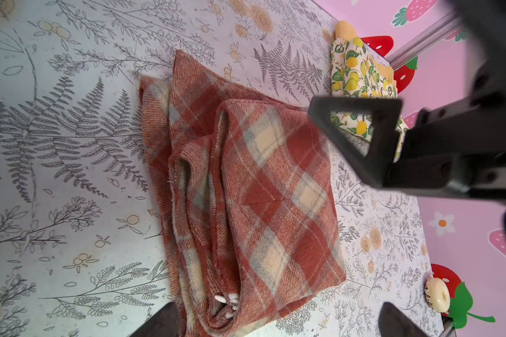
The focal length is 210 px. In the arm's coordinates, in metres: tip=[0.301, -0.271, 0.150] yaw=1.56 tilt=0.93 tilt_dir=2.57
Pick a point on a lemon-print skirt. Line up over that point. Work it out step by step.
Lemon-print skirt: pixel (354, 70)
Where the gripper would land: (205, 289)
Gap right in the image ≈ 0.226 m
Gap up in the image ≈ 0.326 m
Image right, in the arm's axes = (cos(yaw), sin(yaw)) = (cos(1.56), sin(1.56)) = (0.011, 1.000)
Image up, in the arm's axes = (-sin(yaw), cos(yaw)) = (-1.000, 0.011)
Move = gap right × image right + gap up × image up = 0.226 × (0.011, 1.000) + 0.326 × (-1.000, 0.011) = (-0.324, 0.230) m
New position = tip + move = (0.301, -0.271) + (-0.324, 0.230) = (-0.023, -0.041) m
Length of the move = √((-0.324)² + 0.230²) = 0.397 m
Lined up to begin with (within 0.02 m)? 0.397 ≥ 0.02, so no
